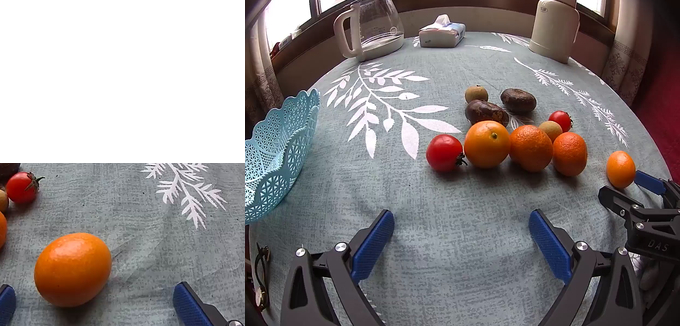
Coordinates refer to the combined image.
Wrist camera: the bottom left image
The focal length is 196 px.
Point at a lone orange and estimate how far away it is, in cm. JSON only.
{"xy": [73, 269], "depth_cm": 9.0}
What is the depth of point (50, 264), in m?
0.091
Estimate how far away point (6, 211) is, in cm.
15.7
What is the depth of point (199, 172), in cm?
17.1
